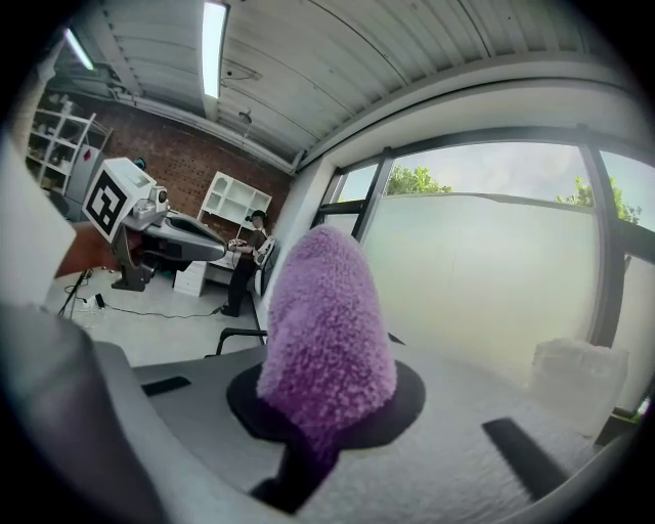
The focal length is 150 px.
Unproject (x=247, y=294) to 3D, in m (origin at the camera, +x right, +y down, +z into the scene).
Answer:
(-1.622, 0.724, 2.774)

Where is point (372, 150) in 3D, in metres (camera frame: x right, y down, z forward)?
(0.486, -1.222, 1.522)

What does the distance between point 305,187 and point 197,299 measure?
233.0 centimetres

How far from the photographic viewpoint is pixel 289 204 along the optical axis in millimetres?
2589

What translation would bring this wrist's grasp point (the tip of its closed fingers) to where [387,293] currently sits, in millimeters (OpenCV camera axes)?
(430, 208, 962)

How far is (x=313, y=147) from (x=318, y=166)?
0.527 meters

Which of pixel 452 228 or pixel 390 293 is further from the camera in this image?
pixel 390 293

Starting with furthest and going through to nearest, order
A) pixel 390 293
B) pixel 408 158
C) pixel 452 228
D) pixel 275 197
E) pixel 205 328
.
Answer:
1. pixel 275 197
2. pixel 205 328
3. pixel 408 158
4. pixel 390 293
5. pixel 452 228

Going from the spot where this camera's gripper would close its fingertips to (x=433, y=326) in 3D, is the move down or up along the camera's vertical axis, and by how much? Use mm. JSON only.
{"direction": "down", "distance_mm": 348}

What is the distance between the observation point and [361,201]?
58.34 inches

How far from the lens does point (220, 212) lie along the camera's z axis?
216.5 cm

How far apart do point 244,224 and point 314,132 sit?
6.183 feet

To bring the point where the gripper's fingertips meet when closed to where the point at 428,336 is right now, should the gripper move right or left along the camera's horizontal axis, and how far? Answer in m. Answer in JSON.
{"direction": "right", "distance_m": 0.582}

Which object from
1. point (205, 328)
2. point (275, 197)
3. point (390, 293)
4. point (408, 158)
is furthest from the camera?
point (275, 197)

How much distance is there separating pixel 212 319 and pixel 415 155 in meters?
2.962

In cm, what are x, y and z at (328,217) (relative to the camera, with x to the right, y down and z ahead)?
(-2.1, -55.7, 209.1)

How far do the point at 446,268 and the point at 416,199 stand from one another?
603mm

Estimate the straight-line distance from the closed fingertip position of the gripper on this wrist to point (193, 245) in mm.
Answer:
183

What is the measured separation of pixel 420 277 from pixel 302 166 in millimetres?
2775

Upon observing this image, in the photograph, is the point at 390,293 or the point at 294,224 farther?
the point at 294,224

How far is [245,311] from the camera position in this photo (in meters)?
2.185

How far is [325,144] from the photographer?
1.836 meters

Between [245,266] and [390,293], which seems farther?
[245,266]

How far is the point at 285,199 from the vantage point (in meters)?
2.962

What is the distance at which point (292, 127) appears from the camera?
1.902m

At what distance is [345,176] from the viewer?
2.119 m

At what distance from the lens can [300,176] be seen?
271.1cm
